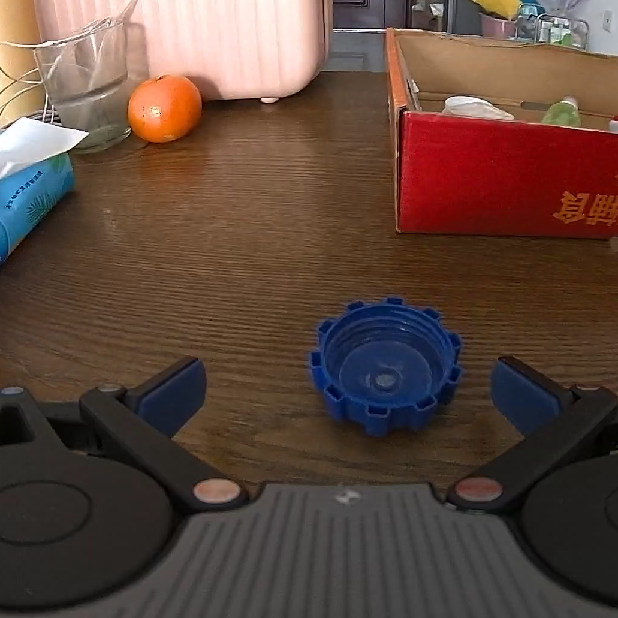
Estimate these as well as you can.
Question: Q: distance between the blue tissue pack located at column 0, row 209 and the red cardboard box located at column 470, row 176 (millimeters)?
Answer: They're about 277 millimeters apart.

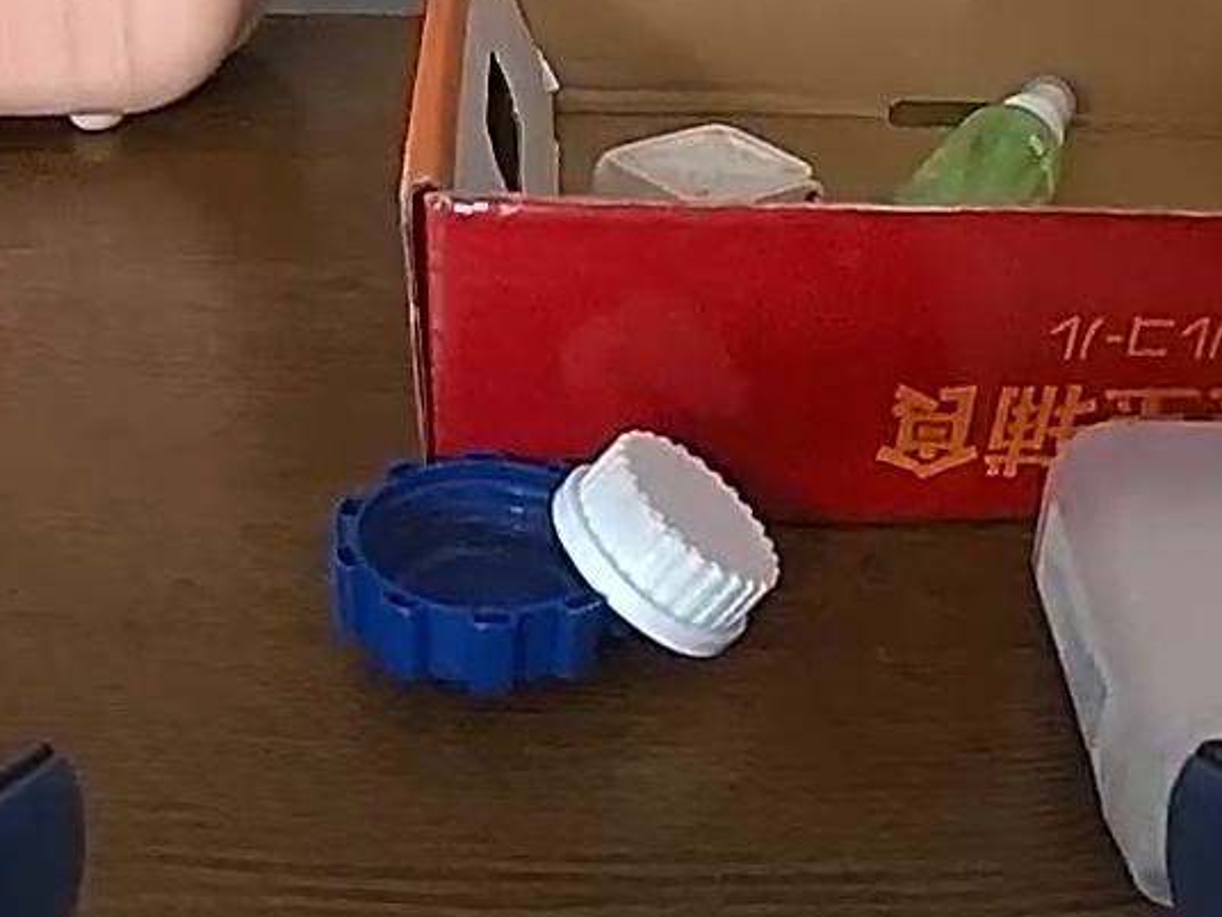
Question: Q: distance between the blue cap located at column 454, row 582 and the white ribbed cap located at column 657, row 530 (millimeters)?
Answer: They're about 41 millimeters apart.

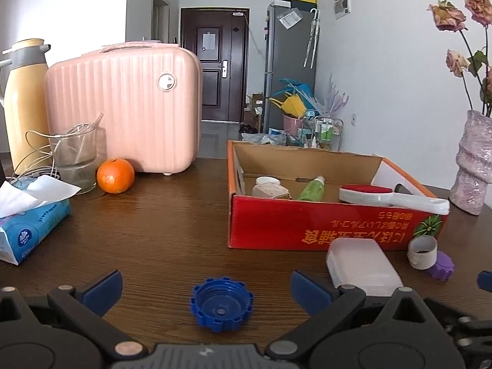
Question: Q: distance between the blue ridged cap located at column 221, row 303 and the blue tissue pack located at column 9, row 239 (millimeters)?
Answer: They're about 245 millimeters apart.

